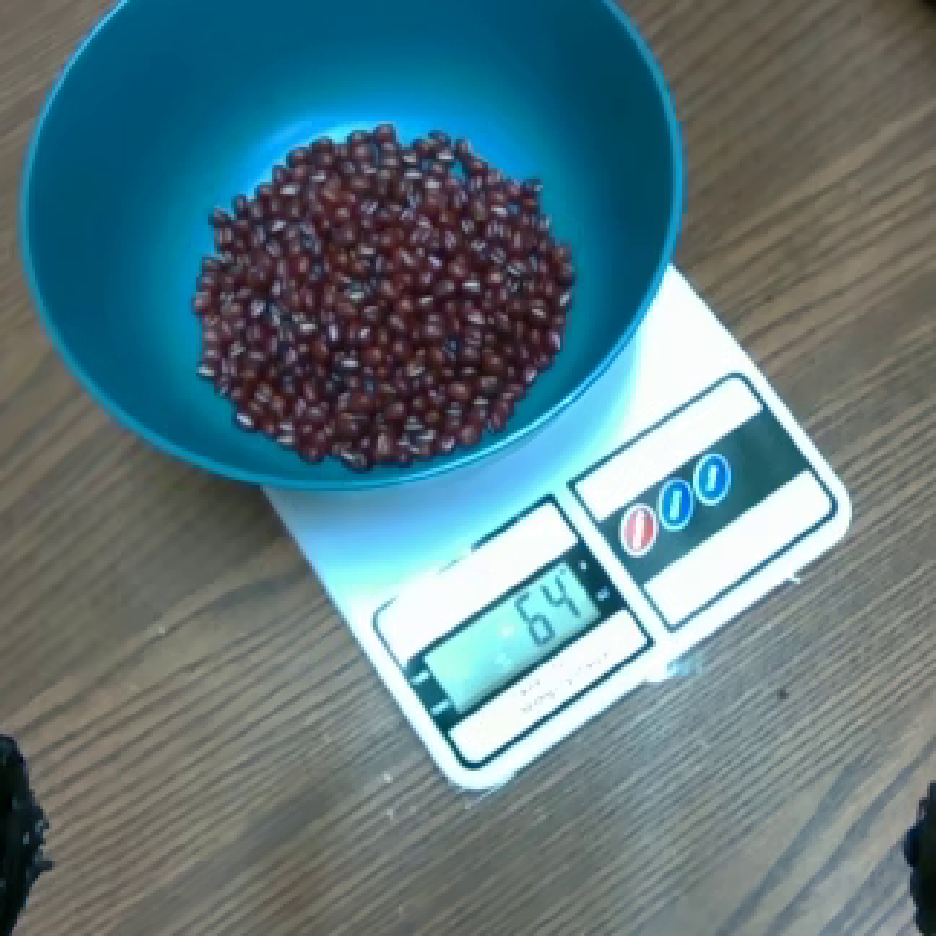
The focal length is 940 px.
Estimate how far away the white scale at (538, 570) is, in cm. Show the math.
Physical size ~ 15.3 cm
Opposite edges: (365, 650), (768, 385)
Size in pixels = sqrt((768 - 365)**2 + (650 - 385)**2) = 482 px
Distance from the camera = focal length * physical size / size in pixels = 940 * 15.3 / 482 = 29.8 cm
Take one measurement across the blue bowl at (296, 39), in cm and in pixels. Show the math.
Physical size ~ 16.6 cm
Opposite edges: (21, 212), (680, 212)
Size in pixels = 680 - 21 = 659 px
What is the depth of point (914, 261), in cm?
33.7
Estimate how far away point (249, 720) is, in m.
0.30
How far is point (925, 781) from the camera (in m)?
0.29
